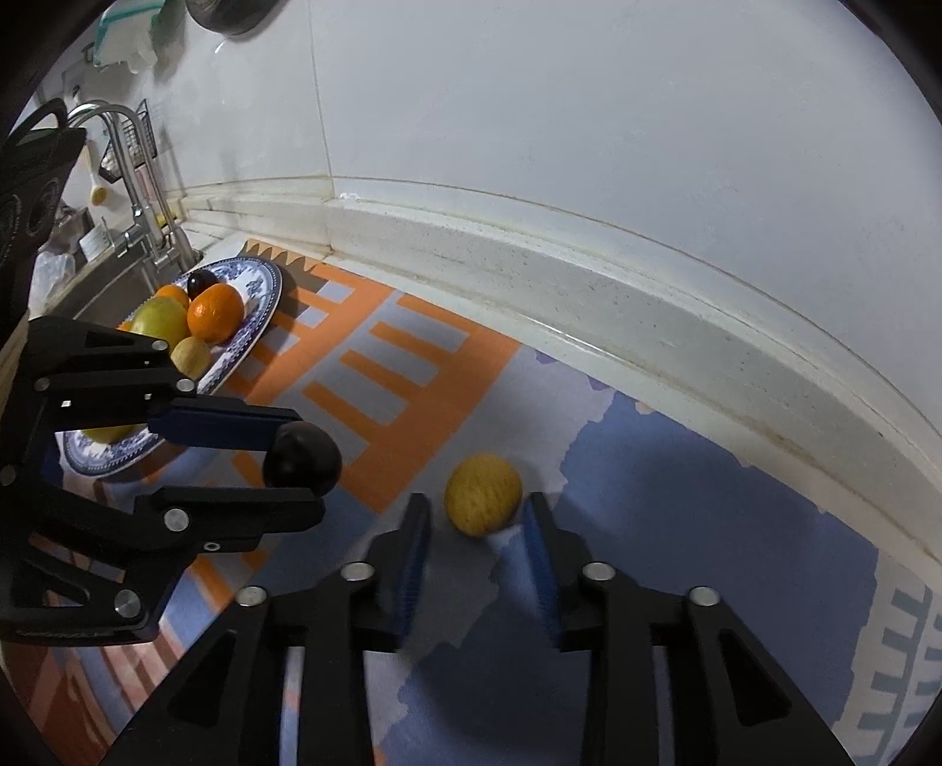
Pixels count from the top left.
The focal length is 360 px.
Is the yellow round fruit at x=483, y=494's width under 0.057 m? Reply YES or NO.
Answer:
YES
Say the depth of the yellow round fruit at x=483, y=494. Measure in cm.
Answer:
11.3 cm
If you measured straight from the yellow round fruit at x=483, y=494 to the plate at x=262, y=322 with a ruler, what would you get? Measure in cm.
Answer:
16.5 cm
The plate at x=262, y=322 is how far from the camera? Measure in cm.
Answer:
18.4 cm
